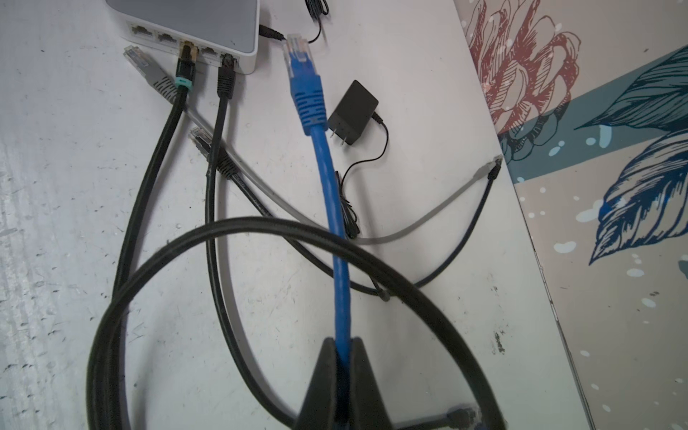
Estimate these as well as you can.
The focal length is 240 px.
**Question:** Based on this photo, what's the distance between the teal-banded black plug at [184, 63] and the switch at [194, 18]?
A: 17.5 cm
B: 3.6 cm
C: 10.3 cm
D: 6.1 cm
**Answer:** B

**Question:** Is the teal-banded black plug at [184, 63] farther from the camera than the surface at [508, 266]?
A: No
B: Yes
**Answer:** A

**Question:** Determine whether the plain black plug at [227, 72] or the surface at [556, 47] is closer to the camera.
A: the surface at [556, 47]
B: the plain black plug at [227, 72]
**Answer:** B

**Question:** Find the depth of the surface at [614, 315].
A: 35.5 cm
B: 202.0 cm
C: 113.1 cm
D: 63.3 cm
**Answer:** A

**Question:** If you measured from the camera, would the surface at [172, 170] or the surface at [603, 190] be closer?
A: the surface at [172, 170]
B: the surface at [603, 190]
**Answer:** A

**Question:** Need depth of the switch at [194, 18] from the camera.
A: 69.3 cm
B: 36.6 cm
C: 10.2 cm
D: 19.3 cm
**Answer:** D

